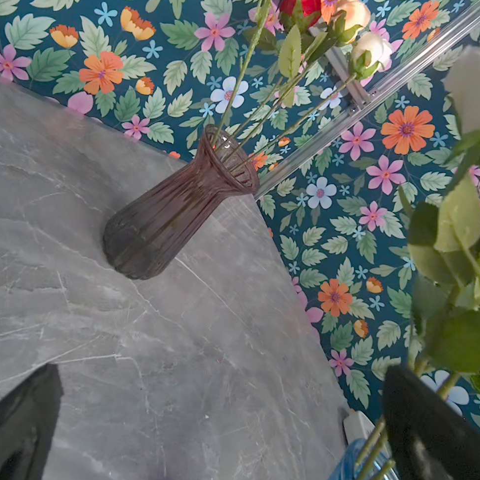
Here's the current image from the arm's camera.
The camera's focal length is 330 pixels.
1. What side-to-side motion aligns the claw with the vase near x=150, y=230?
0.102 metres left
2. remaining gripper advance to the vase near x=150, y=230?
Approximately 0.305 metres
